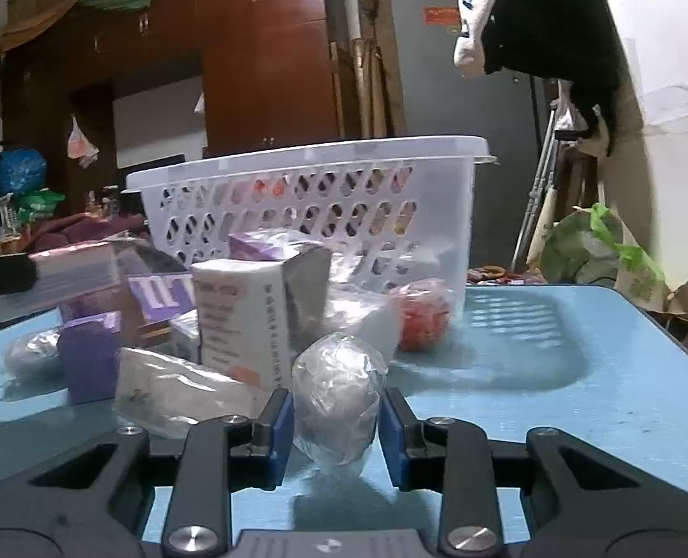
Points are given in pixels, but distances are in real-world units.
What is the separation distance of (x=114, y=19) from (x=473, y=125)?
2426mm

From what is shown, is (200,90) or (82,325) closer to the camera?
(82,325)

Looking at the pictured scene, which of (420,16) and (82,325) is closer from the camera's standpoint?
(82,325)

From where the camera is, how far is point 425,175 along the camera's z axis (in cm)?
28.9

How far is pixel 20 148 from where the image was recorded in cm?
295.4

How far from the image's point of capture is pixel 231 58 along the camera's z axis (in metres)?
2.463

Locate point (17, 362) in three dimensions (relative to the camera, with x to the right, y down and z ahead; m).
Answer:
(-0.210, 0.053, 0.250)

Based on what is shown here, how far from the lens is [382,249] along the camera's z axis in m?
0.313

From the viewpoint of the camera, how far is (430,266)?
313 millimetres

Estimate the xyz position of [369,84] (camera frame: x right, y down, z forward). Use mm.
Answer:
(155, -1177, 2703)

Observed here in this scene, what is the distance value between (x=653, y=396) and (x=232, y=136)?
2642 mm

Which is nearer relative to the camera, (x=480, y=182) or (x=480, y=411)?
(x=480, y=411)

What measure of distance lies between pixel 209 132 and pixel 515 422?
270.7 centimetres

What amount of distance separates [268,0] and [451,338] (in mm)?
2650

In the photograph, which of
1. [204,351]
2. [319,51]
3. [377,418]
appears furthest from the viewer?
[319,51]

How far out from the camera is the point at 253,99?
97.94 inches

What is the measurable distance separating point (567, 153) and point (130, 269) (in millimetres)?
1725

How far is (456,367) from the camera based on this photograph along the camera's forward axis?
25.5 centimetres

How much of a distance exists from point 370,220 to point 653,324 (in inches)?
8.56

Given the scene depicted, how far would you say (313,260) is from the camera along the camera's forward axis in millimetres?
229

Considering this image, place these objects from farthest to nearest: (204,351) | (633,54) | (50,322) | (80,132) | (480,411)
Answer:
(80,132)
(633,54)
(50,322)
(204,351)
(480,411)

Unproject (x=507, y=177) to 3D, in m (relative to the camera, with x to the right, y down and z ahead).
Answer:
(0.952, -0.595, 2.615)

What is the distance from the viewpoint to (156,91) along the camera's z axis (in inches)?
122.38
